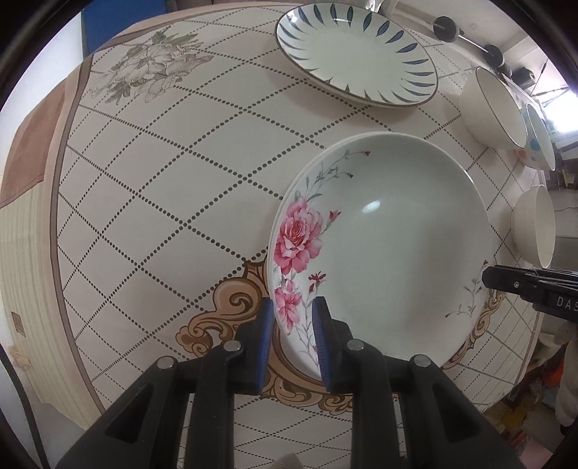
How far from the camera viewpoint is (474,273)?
0.150 metres

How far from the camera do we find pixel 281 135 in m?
0.173

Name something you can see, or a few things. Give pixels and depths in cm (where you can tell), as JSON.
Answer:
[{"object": "patterned counter", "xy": [162, 188], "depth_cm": 16.8}, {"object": "blue-leaf plate", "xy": [356, 54]}]

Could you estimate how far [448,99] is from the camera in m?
0.181

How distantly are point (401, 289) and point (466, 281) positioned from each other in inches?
2.85

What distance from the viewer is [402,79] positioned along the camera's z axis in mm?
173

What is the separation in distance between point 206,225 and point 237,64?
0.561ft

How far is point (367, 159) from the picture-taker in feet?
0.465

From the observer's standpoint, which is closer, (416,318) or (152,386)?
(152,386)

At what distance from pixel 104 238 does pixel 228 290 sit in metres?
0.143

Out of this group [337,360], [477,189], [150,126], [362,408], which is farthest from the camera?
[150,126]

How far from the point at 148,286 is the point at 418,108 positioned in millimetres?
330

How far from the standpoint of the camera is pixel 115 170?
16.3 centimetres

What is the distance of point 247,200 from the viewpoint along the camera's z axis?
173 millimetres

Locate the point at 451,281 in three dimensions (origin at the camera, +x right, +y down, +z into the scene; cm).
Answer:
(14.7, 3.3, 16.2)

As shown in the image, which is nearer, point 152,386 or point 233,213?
point 152,386

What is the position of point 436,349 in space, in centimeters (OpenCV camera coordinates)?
(13.1, 9.4, 15.1)

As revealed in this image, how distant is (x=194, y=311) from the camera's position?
6.85 inches
